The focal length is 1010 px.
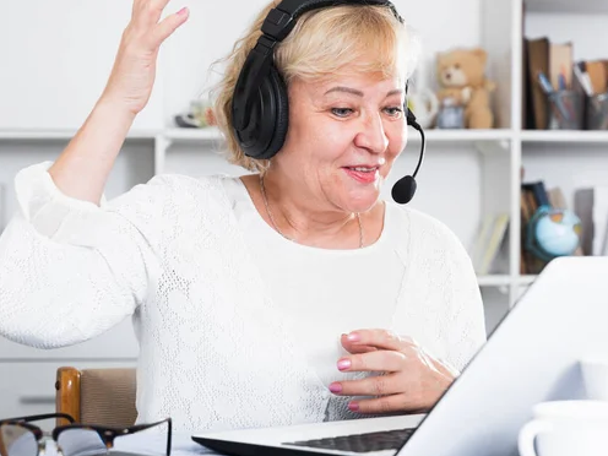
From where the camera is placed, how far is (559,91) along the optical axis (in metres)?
2.86

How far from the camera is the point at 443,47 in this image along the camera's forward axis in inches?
120

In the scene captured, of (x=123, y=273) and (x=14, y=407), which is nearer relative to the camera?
(x=123, y=273)

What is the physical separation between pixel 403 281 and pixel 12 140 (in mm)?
1867

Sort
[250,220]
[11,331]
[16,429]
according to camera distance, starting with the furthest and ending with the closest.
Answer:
1. [250,220]
2. [11,331]
3. [16,429]

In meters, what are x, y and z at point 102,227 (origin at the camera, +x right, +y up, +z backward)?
(-0.25, 0.00, -1.27)

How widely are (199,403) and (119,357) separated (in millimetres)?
1392

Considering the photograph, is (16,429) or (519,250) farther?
(519,250)

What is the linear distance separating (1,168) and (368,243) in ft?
5.91

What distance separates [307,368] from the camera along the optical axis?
1.30 metres

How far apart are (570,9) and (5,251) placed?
233 cm

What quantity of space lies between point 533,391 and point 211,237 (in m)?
0.72

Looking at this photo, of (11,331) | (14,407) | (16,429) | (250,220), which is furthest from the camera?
(14,407)

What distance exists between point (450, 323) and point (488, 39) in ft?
5.78

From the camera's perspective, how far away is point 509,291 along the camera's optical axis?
2.82 metres

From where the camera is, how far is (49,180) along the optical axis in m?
1.12

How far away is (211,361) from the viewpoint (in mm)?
1332

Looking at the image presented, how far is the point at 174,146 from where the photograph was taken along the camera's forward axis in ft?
9.90

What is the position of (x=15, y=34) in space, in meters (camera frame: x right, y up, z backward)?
(-0.77, 0.52, -2.71)

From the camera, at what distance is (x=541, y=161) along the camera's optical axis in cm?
309

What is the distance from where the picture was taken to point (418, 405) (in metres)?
1.14

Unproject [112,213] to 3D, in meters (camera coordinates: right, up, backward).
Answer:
(-0.25, 0.02, -1.32)

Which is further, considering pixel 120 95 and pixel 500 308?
pixel 500 308
